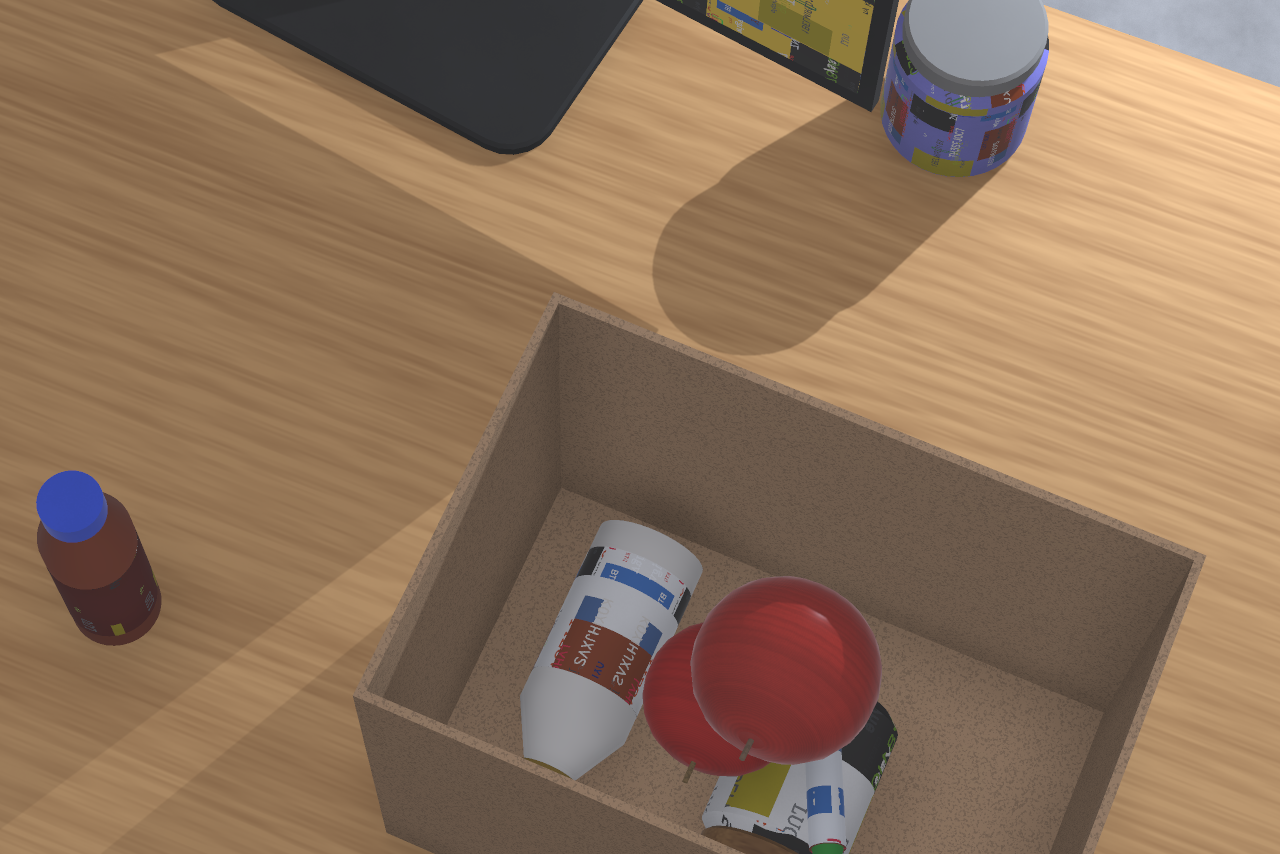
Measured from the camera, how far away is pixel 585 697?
4.298ft

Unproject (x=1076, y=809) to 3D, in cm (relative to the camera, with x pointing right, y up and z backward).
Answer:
(19.9, -17.4, -127.3)

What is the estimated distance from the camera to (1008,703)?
53.95 inches

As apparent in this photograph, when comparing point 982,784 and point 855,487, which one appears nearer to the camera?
point 855,487

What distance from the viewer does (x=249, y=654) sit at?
137.5 centimetres

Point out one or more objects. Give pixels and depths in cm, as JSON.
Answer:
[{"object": "bottle", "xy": [96, 559], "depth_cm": 127.8}]

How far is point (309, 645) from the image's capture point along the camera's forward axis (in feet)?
4.519

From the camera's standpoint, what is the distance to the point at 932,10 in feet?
4.631

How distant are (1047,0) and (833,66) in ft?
3.969

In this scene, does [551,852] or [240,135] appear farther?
[240,135]

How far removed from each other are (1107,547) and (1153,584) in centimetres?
3.1

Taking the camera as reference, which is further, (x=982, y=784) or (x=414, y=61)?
(x=414, y=61)

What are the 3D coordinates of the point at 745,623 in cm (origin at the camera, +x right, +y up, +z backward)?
(4.4, -8.3, -117.4)

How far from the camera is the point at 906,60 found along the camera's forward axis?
4.658ft

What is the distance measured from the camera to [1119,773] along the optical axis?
1.133 meters

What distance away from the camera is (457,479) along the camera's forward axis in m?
1.413

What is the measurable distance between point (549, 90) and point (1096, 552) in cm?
44.3

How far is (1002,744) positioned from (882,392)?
195 millimetres
